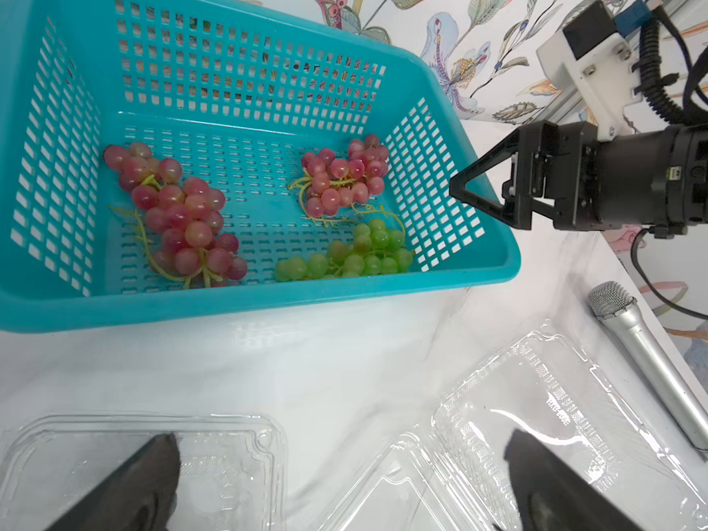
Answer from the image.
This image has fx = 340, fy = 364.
lateral correction for the teal perforated plastic basket near (x=231, y=302): left
the teal perforated plastic basket near (x=231, y=302) depth estimate: 17.5 cm
